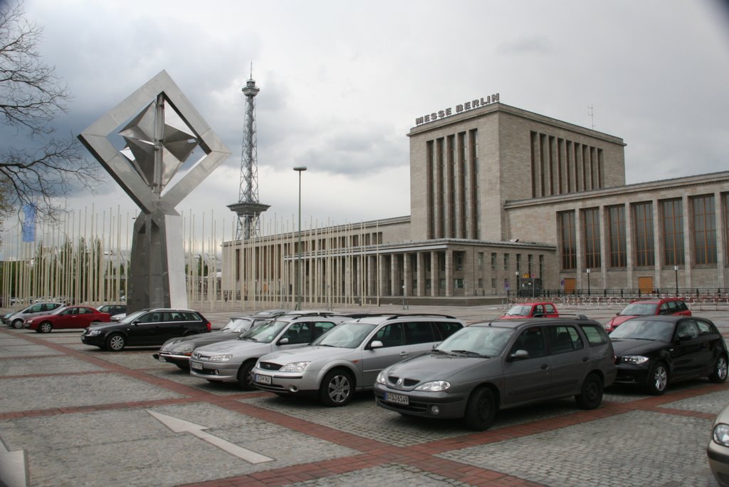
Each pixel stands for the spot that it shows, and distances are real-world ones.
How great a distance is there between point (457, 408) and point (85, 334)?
55.7 feet

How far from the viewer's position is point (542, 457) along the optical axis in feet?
23.3

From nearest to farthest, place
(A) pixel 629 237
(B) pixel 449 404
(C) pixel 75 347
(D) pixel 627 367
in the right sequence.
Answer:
(B) pixel 449 404
(D) pixel 627 367
(C) pixel 75 347
(A) pixel 629 237

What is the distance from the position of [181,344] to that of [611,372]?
10063 millimetres

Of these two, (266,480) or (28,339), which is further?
(28,339)

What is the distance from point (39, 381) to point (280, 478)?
971 centimetres

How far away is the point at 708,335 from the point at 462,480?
366 inches

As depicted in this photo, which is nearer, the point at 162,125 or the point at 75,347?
the point at 75,347

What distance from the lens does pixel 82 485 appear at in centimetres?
617

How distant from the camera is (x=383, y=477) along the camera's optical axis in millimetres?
6359

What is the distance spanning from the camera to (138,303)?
93.2ft

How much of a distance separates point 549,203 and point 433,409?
73388mm

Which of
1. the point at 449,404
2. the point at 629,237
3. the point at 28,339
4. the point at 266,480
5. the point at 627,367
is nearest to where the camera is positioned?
the point at 266,480

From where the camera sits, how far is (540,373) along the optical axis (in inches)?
367

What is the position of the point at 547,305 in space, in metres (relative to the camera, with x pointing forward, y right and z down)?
(25.81, 7.94, 2.69)

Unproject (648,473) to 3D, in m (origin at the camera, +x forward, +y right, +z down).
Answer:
(6.43, 3.08, 2.49)

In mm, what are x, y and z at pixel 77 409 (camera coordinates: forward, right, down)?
(10219, -4934, 2856)

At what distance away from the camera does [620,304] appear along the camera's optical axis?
51969mm

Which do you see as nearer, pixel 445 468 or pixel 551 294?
pixel 445 468

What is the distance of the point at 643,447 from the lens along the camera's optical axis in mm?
7535

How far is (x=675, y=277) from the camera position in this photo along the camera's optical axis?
63.0 meters

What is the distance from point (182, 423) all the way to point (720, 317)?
3360 centimetres

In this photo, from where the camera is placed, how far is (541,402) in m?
9.55
